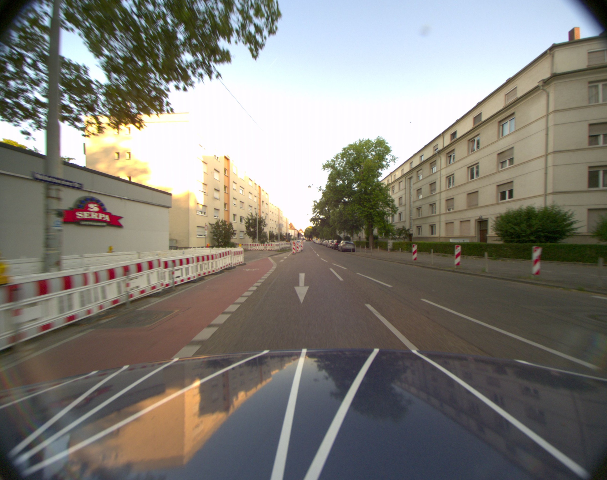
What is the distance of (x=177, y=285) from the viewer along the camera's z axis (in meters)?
7.49

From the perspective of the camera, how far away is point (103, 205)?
942 cm

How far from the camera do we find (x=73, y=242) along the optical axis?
8335mm

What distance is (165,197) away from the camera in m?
13.0

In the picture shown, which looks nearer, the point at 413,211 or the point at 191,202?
the point at 191,202

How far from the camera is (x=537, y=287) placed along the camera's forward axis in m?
7.03

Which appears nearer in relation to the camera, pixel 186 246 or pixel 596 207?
pixel 596 207

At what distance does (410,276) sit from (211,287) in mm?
8377

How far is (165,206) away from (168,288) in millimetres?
8027

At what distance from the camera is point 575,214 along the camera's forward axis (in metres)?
15.4

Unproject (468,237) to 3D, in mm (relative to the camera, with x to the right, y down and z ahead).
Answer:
(18445, -550, 23975)

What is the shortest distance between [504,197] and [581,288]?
20.9 m

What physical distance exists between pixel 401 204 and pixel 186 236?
37195 millimetres

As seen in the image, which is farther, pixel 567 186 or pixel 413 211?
pixel 413 211

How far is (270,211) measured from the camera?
72811mm

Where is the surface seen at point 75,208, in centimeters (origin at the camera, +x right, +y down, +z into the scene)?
(-895, -131, 831)

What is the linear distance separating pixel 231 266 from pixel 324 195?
903 inches

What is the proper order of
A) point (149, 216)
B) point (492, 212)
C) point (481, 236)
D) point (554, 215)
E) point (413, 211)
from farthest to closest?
point (413, 211), point (481, 236), point (492, 212), point (554, 215), point (149, 216)

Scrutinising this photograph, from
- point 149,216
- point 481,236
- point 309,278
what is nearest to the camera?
point 309,278

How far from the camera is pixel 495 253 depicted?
14.2 metres

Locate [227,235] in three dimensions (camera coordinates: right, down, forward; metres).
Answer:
(-10.18, -0.86, 27.91)

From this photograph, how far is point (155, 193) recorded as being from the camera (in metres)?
12.1

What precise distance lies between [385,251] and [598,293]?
876 inches
